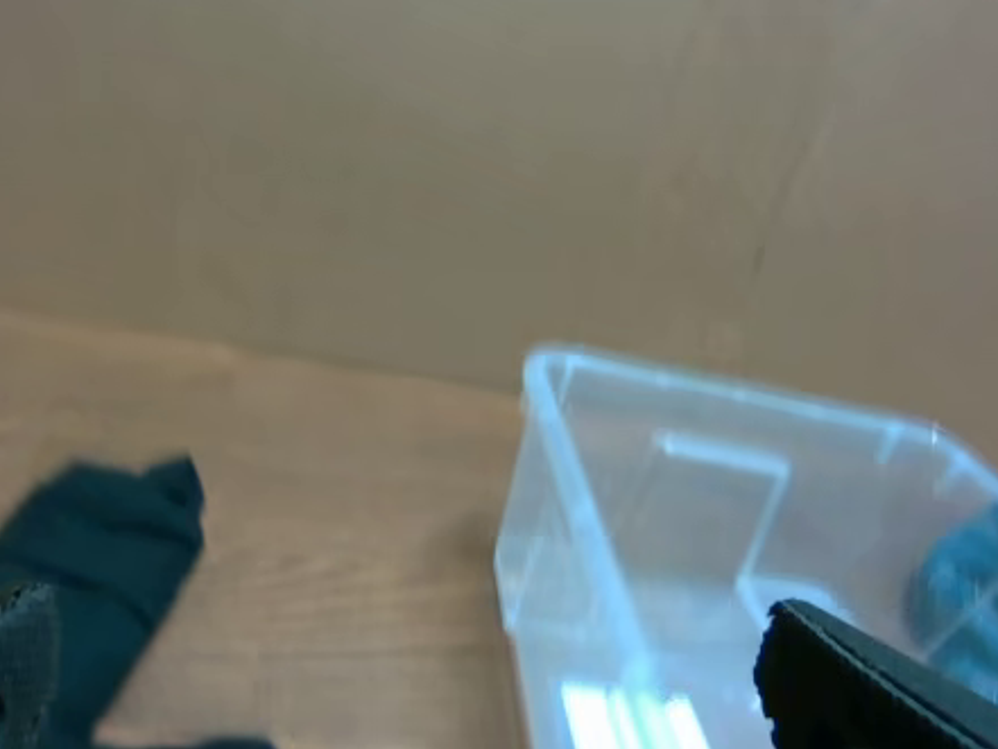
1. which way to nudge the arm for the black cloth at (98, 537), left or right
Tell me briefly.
Left, as far as I can tell.
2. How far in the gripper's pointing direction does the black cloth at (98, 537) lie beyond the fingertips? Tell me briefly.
Around 209 millimetres forward.
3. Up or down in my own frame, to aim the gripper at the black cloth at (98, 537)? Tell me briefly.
Move down.
